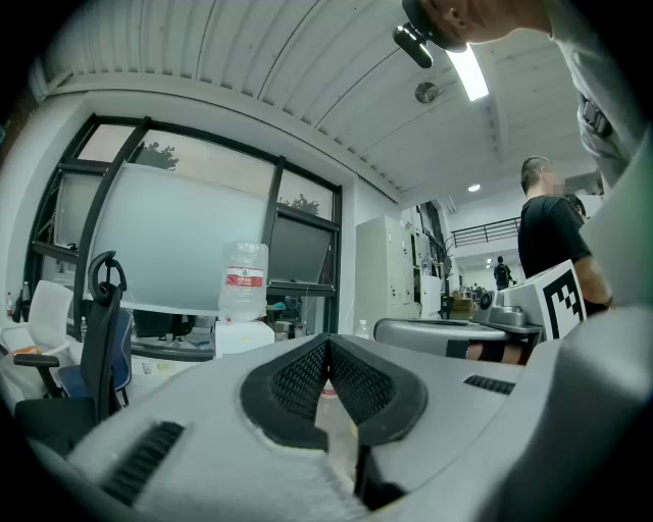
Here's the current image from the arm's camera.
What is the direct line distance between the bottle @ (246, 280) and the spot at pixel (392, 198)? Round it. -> The Euclidean distance from the bottle @ (246, 280) to the spot at pixel (392, 198) measures 273 cm.
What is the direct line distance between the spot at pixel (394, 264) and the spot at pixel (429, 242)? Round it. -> The Euclidean distance from the spot at pixel (394, 264) to the spot at pixel (429, 242) measures 118 cm.
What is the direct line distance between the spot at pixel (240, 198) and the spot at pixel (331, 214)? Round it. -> The Euclidean distance from the spot at pixel (240, 198) to the spot at pixel (331, 214) measures 122 cm.
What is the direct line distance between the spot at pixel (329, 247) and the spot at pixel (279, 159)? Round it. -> The Euclidean distance from the spot at pixel (329, 247) to the spot at pixel (279, 159) measures 127 cm.
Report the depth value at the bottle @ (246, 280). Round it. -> The camera is separated from the bottle @ (246, 280) by 74 cm.
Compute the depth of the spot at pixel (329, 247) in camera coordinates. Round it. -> The spot at pixel (329, 247) is at a depth of 202 cm.
